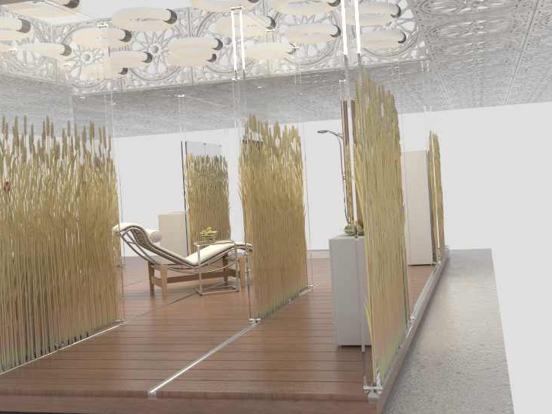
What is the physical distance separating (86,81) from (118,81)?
5620mm

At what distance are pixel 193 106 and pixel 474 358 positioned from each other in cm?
707

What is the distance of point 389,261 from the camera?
13.3 feet

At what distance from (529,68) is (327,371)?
8.32 meters

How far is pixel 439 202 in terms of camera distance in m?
8.90

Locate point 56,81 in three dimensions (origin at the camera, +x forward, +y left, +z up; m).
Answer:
(5.16, 1.65, 0.95)

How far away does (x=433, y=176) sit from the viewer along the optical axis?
8.47m

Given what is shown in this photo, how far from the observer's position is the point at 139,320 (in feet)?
19.9

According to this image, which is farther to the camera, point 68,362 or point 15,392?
point 68,362

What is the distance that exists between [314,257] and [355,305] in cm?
592

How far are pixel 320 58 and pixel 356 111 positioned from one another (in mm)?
6740

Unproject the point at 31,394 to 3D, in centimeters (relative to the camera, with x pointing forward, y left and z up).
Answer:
(409, 143, -110)

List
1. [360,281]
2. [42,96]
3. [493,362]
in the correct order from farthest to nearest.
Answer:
[42,96] > [493,362] > [360,281]

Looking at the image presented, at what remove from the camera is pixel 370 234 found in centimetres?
345

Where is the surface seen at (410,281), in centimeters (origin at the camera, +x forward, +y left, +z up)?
(505, -101, -56)

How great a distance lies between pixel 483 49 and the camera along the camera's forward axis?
8807 mm

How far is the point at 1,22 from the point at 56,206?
4.43 ft

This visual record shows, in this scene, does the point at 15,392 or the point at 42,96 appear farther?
the point at 42,96

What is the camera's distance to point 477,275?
8.49m

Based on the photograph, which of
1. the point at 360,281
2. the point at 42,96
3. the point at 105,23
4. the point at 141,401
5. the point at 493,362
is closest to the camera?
the point at 360,281

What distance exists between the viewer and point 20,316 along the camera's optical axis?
4676 millimetres

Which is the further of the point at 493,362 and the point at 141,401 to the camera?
the point at 493,362

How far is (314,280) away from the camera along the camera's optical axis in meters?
7.88
